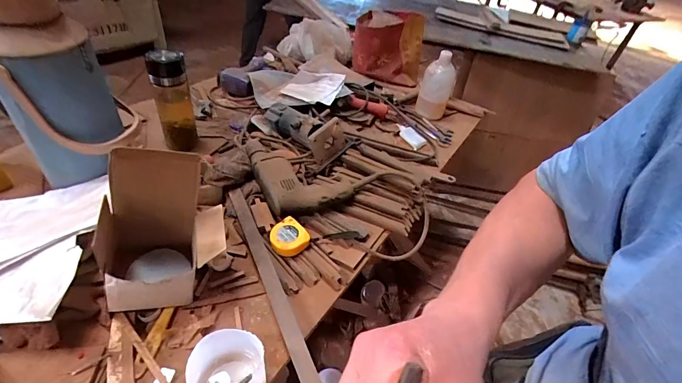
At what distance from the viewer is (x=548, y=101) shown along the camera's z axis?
164.8 centimetres

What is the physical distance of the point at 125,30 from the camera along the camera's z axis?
2131 mm

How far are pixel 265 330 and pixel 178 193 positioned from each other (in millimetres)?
256

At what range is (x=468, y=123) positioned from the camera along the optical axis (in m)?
1.095

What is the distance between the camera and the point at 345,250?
2.196ft

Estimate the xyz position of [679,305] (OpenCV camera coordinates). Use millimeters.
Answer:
(189, 64, 191)

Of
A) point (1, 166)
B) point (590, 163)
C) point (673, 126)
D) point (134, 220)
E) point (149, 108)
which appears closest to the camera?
point (673, 126)

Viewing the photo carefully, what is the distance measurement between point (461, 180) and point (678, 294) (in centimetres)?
163.1

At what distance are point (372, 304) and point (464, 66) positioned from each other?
1.116 metres

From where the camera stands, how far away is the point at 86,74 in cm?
56.2

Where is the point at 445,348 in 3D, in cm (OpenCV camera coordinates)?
(6.4, 9.6, 21.0)

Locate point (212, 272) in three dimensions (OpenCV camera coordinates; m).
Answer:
(-0.224, 0.143, 0.600)

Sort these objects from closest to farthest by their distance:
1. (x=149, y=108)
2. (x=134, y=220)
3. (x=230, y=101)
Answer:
(x=134, y=220), (x=149, y=108), (x=230, y=101)

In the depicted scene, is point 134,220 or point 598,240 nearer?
point 598,240

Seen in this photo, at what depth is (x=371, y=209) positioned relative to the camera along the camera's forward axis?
0.737 meters

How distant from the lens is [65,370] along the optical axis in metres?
0.462

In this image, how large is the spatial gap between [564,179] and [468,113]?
2.924ft

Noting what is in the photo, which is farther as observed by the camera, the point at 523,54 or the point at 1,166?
the point at 523,54

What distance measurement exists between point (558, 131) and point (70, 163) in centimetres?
196.5

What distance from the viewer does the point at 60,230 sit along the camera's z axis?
0.522 meters

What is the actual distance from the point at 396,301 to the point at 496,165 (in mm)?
946

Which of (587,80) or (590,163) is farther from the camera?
(587,80)

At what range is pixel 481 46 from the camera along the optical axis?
152.1cm
